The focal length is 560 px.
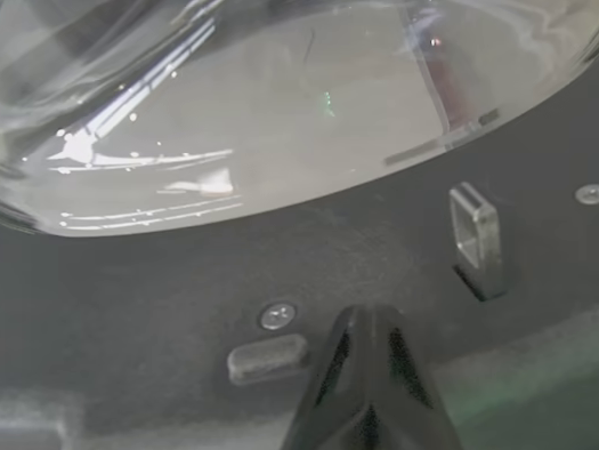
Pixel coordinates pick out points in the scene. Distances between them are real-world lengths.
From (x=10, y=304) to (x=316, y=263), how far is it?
8.3 centimetres

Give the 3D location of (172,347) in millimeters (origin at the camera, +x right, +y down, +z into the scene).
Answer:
(-28, 27, 126)

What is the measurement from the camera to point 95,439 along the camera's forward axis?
11.3 centimetres

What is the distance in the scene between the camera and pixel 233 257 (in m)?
0.143

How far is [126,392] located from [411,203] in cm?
7.9

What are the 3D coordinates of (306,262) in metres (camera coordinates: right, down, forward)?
(0.002, 0.009, 0.136)

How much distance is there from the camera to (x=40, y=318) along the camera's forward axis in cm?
14.5

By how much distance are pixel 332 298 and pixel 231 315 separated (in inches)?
0.93

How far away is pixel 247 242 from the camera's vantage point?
0.147 metres

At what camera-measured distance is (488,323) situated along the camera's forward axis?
0.108 metres

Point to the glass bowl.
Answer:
(282, 56)

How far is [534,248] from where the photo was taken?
0.391 feet

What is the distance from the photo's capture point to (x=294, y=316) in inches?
4.89

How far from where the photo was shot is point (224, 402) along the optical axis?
0.111m
